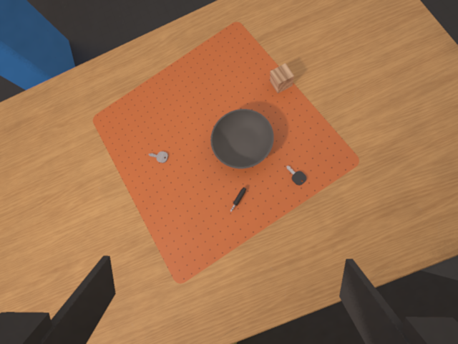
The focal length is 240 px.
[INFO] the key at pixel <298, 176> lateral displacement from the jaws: 12 cm right.
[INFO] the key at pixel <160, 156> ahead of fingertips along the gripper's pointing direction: 38 cm.
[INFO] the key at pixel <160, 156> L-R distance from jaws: 14 cm left.
